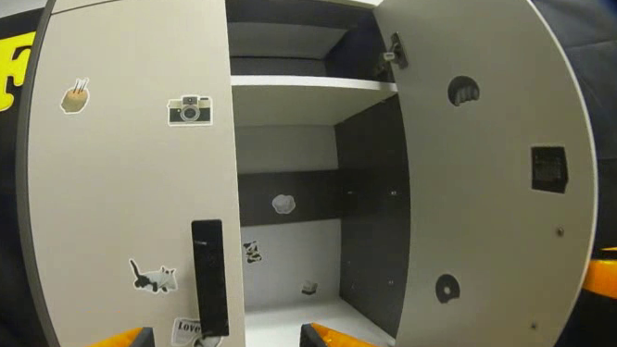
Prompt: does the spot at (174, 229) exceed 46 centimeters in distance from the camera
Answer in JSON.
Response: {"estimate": false}

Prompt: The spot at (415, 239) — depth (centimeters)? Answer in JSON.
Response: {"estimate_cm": 37.6}

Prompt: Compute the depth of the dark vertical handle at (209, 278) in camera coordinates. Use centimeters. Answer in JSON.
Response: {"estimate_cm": 25.7}

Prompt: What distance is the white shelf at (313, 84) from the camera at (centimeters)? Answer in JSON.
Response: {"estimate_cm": 38.5}

